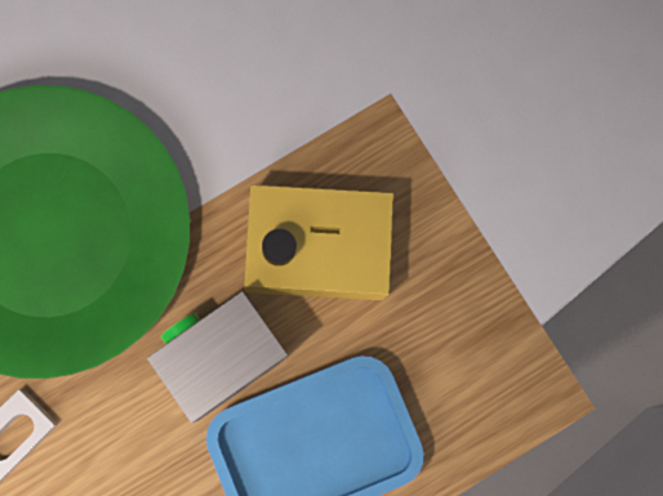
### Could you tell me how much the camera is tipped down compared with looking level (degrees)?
79 deg

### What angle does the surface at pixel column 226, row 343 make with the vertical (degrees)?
90 deg

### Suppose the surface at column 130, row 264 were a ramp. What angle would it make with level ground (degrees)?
18 deg

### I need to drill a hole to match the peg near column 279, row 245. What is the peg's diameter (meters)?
0.027 meters

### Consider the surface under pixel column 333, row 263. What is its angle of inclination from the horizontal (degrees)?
0 deg

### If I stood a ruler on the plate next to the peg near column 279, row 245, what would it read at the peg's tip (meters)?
0.016 meters

